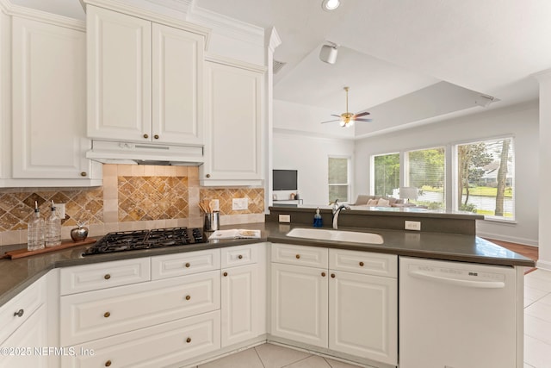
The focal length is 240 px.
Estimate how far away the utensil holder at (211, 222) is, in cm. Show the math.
Opposite edges: (211, 211), (211, 231)
True span ≈ 18.1 cm
Span in pixels = 231 − 211 = 20 px
Distance from the camera = focal length × true span ÷ span in pixels = 240 × 18.1 ÷ 20 = 217.2 cm
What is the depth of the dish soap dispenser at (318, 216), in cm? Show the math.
Opposite edges: (317, 208), (317, 227)
True span ≈ 19.2 cm
Span in pixels = 227 − 208 = 19 px
Distance from the camera = focal length × true span ÷ span in pixels = 240 × 19.2 ÷ 19 = 242.5 cm
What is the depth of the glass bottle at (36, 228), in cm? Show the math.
Opposite edges: (35, 200), (35, 250)
True span ≈ 32.1 cm
Span in pixels = 250 − 200 = 50 px
Distance from the camera = focal length × true span ÷ span in pixels = 240 × 32.1 ÷ 50 = 154.1 cm
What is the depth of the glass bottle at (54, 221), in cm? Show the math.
Opposite edges: (52, 200), (51, 247)
True span ≈ 31.9 cm
Span in pixels = √((52 − 51)² + (247 − 200)²) = 47 px
Distance from the camera = focal length × true span ÷ span in pixels = 240 × 31.9 ÷ 47 = 162.9 cm
